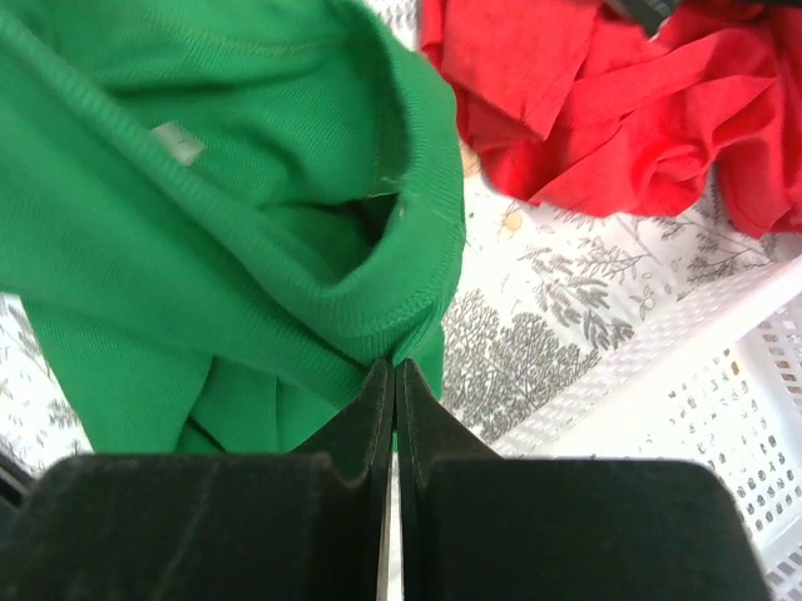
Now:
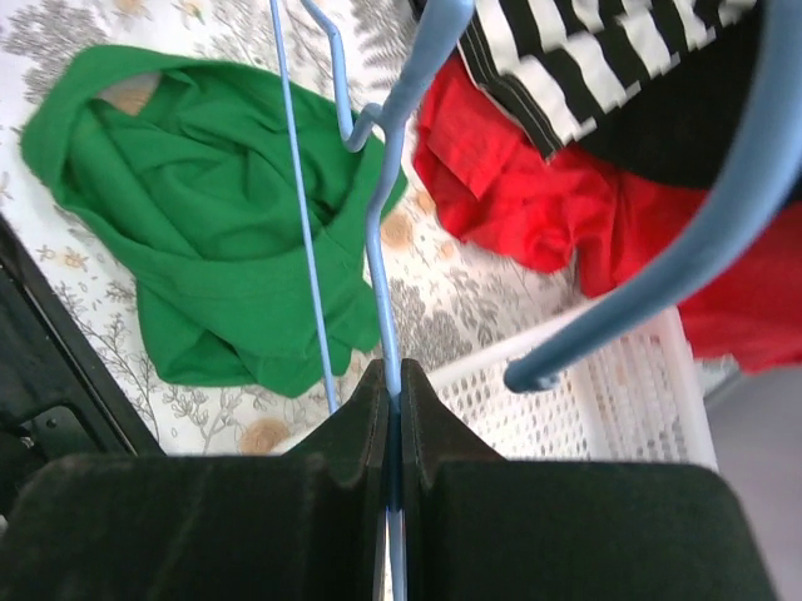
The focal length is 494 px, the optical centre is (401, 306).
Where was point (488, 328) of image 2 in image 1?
[597, 317]
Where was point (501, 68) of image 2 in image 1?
out of view
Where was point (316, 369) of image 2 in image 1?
hidden
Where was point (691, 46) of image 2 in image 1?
out of view
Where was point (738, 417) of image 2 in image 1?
out of view
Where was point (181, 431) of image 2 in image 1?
hidden
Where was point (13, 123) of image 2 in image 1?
out of view
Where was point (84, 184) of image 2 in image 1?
out of view
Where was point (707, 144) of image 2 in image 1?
out of view
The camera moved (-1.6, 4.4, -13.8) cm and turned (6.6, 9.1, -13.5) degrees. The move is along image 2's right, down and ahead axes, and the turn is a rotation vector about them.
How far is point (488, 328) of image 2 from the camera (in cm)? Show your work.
In image 1: (597, 317)
Lens distortion: small
With the camera's turn undone = (597, 317) rotated by (-6.6, -9.1, 13.5) degrees = (499, 407)
Disparity in y = 407 - 328 = 79 px
Pixels from centre = 407 - 306 = 101 px
Depth = (focal length * move down - pixels from centre * move ahead) / disparity = (494 * 4.4 - 101 * (-13.8)) / 79 = (2173.6 - (-1393.8)) / 79 = 3567.4 / 79 = 45.2 cm
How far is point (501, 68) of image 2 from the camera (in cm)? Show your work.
In image 1: out of view, so can't triangulate
Estimated depth: about 37.0 cm
